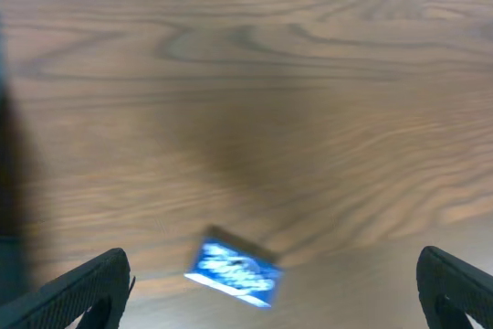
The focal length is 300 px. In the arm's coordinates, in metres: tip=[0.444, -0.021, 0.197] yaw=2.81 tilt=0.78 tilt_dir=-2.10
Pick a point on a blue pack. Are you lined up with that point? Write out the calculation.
Blue pack: at (227, 270)
Where the gripper would land if it went straight down: (227, 268)
Offset right in the picture ≈ -0.001 m
Offset up in the picture ≈ -0.001 m
Picture right, in the arm's axes = (cos(yaw), sin(yaw)) = (cos(2.81), sin(2.81)) = (-0.946, 0.326)
Picture up, in the arm's axes = (-sin(yaw), cos(yaw)) = (-0.326, -0.946)
Move = offset right × picture right + offset up × picture up = -0.001 × (-0.946, 0.326) + (-0.001) × (-0.326, -0.946) = (0.001, 0.001) m
Target = tip + move = (0.444, -0.021) + (0.001, 0.001) = (0.445, -0.020) m
Length of the move = √(0.001² + 0.001²) = 0.001 m
Lined up (within 0.02 m)? 0.001 < 0.02, so yes
